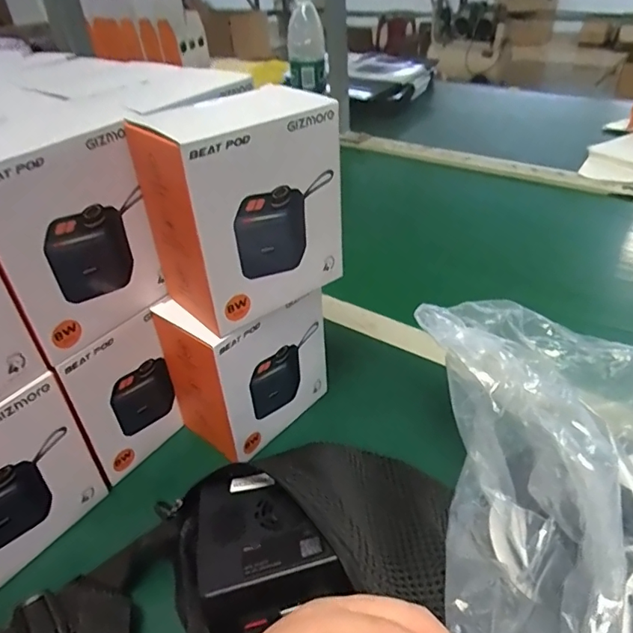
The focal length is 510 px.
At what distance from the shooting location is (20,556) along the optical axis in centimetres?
30.0

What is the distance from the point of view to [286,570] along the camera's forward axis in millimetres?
226

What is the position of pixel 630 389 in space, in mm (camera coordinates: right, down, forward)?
(178, 41, 288)

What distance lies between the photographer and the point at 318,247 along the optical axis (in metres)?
0.314

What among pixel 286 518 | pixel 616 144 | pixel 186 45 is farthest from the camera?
pixel 186 45

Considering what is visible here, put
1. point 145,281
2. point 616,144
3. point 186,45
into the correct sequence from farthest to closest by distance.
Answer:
point 186,45, point 616,144, point 145,281

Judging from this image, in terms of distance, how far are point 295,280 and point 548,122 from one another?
104.6 cm

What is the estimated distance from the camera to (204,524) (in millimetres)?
259

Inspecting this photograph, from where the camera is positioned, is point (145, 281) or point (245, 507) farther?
point (145, 281)

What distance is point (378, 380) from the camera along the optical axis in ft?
1.446

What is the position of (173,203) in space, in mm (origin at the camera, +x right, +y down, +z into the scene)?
(-75, -59, 267)

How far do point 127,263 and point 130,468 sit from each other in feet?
0.496

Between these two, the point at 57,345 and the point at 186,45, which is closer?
the point at 57,345

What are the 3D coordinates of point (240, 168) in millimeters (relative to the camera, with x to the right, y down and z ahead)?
(-38, -74, 253)

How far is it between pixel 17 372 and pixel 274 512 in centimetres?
15.1

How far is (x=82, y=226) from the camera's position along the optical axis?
268 millimetres

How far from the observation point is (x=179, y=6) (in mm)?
1361

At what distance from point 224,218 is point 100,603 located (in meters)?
0.208

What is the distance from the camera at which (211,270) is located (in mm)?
266

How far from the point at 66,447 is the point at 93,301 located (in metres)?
0.089

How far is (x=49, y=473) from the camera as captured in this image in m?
0.297

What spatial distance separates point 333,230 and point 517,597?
0.213 meters

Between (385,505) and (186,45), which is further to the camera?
(186,45)
